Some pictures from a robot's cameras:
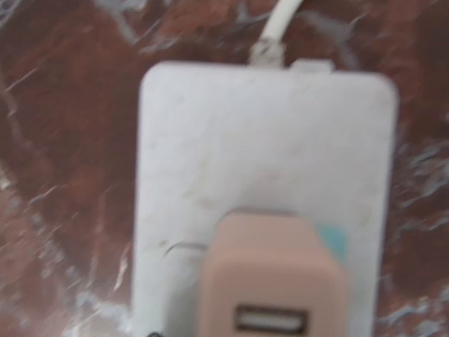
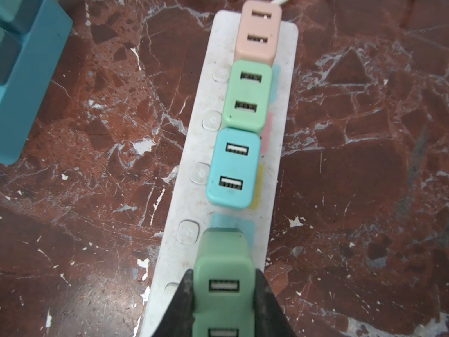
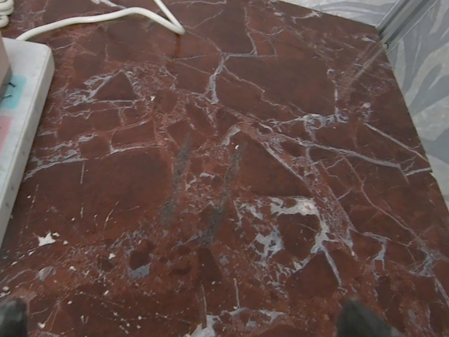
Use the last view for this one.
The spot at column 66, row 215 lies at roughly 24.6 cm from the camera.
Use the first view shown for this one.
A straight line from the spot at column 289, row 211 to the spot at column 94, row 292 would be 9.4 cm long.
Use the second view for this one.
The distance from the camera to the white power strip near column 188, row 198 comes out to 14.6 cm.
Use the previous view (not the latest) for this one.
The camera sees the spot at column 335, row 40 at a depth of 20.8 cm.
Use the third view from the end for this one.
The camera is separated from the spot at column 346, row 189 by 9.3 cm.
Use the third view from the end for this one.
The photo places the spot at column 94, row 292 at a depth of 13.5 cm.
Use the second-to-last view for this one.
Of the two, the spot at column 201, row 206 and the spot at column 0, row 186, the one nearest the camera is the spot at column 201, row 206.
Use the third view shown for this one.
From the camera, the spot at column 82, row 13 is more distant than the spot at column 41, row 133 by 8.3 cm.
